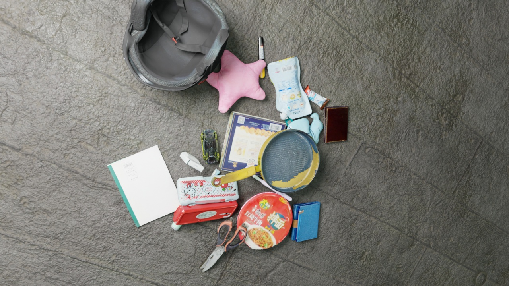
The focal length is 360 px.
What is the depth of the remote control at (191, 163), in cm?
103.9
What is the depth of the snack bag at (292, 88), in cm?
114.3
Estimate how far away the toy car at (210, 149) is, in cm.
109.9
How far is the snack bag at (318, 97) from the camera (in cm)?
119.2
